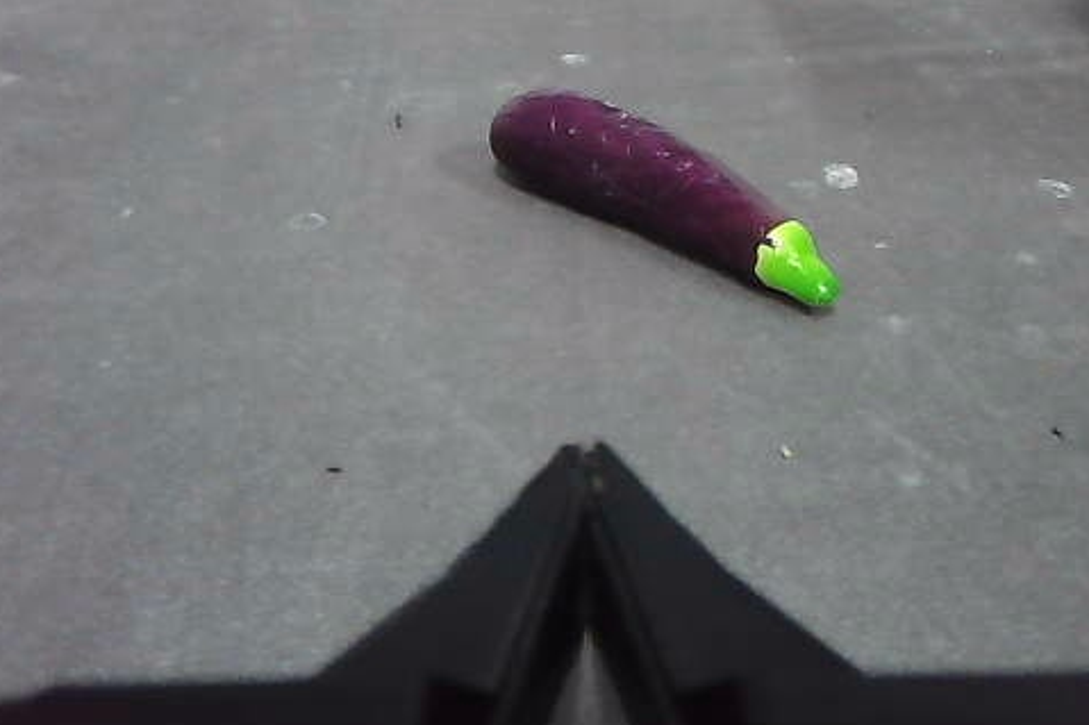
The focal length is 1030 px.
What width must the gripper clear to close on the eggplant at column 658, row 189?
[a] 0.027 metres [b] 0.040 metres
b
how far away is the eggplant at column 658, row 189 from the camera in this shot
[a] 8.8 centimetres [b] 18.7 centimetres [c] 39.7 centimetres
c
